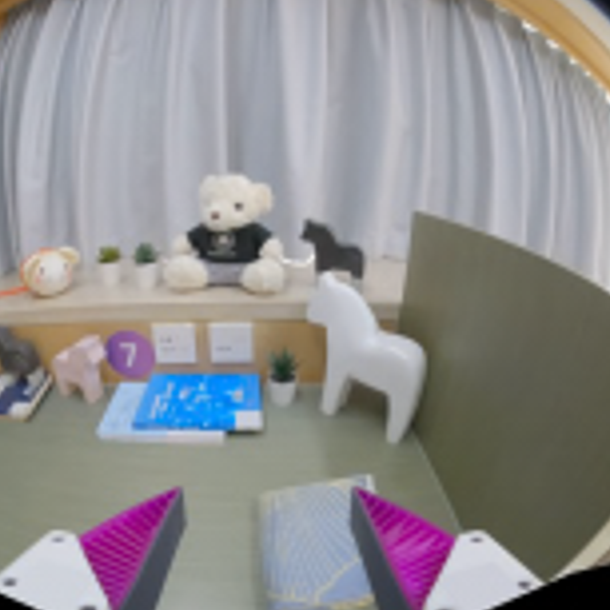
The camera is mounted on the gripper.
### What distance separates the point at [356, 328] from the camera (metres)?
0.601 metres

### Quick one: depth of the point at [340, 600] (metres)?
0.298 metres

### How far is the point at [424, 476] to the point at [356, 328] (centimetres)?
28.4 centimetres

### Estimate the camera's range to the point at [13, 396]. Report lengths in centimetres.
55.7 centimetres

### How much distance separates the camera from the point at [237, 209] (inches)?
26.7 inches

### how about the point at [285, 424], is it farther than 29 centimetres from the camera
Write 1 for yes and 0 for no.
1

